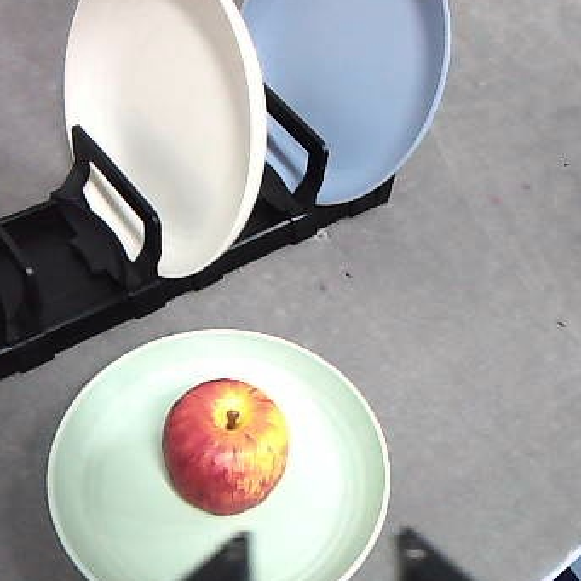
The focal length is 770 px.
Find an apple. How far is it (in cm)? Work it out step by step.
Pixel: (227, 433)
Endpoints: (224, 379), (224, 513)
Size in the image = 513 − 379 = 134 px
Actual size ≈ 7.6 cm
Depth = focal length × actual size / size in the image = 770 × 7.6 / 134 = 43.7 cm
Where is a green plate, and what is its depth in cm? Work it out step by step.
Pixel: (125, 525)
Endpoints: (50, 455), (387, 495)
Size in the image = √((387 − 50)² + (495 − 455)²) = 339 px
Actual size ≈ 19.9 cm
Depth = focal length × actual size / size in the image = 770 × 19.9 / 339 = 45.2 cm
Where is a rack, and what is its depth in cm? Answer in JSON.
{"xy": [36, 309], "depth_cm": 47.8}
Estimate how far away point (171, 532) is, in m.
0.450
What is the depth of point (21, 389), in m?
0.495
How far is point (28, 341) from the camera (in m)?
0.489
